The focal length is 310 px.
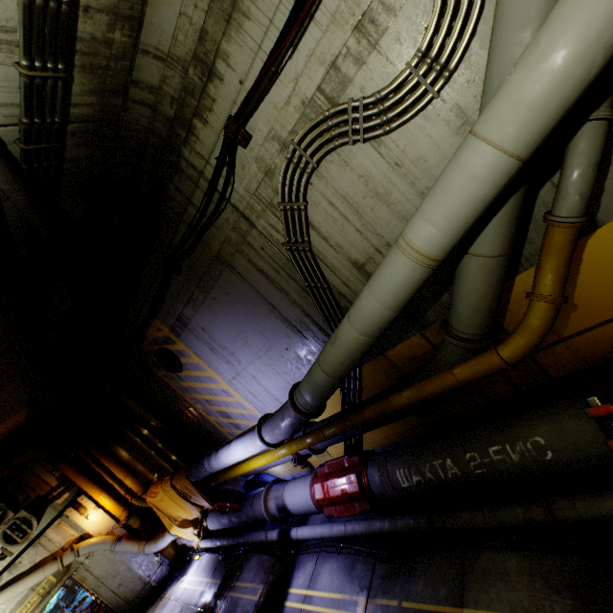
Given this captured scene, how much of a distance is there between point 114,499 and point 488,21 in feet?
48.8

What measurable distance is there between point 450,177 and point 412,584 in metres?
4.90

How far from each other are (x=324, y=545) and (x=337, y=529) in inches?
25.5

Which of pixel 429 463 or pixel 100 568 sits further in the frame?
pixel 100 568

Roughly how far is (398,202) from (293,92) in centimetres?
182

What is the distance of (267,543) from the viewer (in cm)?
693

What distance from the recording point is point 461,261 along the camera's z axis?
326 centimetres

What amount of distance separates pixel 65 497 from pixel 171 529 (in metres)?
4.03

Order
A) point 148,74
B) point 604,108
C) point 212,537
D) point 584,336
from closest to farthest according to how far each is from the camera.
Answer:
point 604,108 < point 584,336 < point 148,74 < point 212,537

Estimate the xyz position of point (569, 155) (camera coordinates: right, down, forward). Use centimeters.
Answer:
(217, -125, 254)

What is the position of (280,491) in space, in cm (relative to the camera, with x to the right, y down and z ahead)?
(-60, 422, 697)

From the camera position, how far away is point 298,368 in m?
6.12

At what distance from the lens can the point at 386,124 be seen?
3406 mm

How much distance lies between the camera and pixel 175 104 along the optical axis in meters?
4.33

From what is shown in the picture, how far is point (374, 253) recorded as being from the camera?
4262 mm

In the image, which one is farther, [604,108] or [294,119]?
[294,119]

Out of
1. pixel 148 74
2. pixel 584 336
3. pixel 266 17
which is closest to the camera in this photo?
pixel 266 17

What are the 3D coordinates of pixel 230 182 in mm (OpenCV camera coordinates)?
(-1147, -1869, 4617)

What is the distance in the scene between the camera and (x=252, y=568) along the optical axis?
276 inches

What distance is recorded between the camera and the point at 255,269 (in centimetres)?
528

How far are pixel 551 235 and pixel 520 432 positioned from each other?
2239 mm

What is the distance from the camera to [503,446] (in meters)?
3.62

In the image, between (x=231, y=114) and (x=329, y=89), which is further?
(x=231, y=114)
